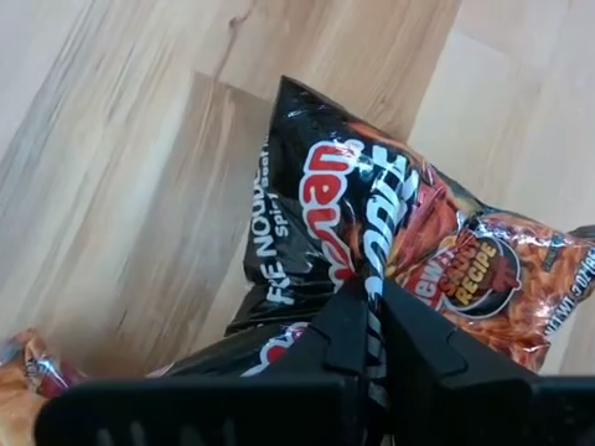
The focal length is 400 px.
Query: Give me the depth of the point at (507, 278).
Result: 113 mm, roughly.
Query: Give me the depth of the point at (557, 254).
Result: 113 mm, roughly.
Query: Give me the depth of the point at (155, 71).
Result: 153 mm, roughly.
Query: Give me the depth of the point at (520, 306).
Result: 112 mm, roughly.
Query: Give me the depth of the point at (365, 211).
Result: 106 mm, roughly.
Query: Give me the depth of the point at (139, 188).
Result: 149 mm, roughly.
